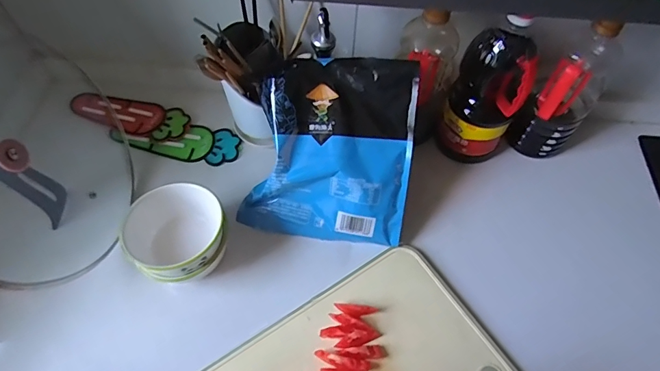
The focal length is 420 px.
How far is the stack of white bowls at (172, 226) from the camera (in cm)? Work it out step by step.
Endpoints: (120, 232), (226, 232)
Physical size ≈ 14.9 cm
Size in pixels = 226 - 120 = 106 px
Depth = focal length · physical size / size in pixels = 420 · 14.9 / 106 = 59.0 cm
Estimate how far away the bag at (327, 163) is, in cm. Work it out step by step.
Endpoints: (336, 58), (336, 240)
Physical size ≈ 25.9 cm
Size in pixels = 240 - 58 = 182 px
Depth = focal length · physical size / size in pixels = 420 · 25.9 / 182 = 59.8 cm
